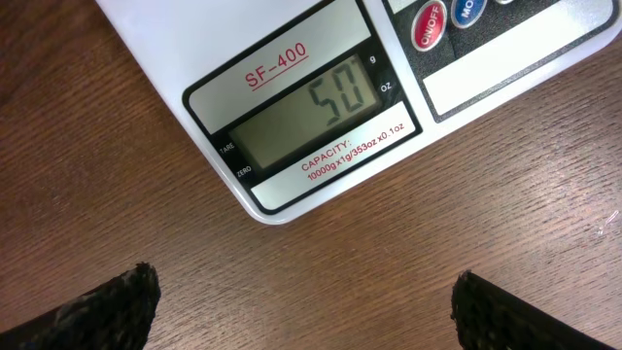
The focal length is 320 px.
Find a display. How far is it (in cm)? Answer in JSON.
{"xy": [337, 97], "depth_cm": 11.0}
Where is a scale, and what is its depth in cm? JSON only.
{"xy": [312, 87], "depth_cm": 10.9}
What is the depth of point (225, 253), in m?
0.15
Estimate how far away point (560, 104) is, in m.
0.13
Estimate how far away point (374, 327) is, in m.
0.15
